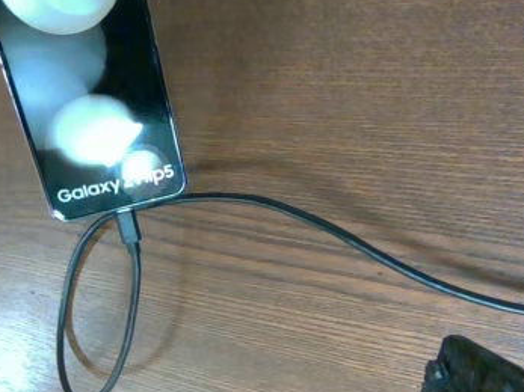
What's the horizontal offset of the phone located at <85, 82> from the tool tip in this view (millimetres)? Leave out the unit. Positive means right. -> -54
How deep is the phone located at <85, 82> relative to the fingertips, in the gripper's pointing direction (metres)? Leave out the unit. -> 0.14
